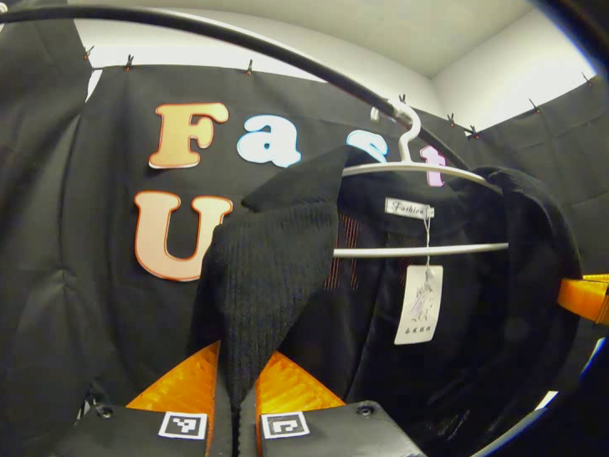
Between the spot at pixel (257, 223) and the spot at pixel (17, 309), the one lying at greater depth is the spot at pixel (17, 309).
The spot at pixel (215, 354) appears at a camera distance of 0.102 m.
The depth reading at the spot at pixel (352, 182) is 0.268 m.
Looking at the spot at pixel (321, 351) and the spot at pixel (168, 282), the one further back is the spot at pixel (168, 282).
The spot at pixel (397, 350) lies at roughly 0.237 m from the camera.
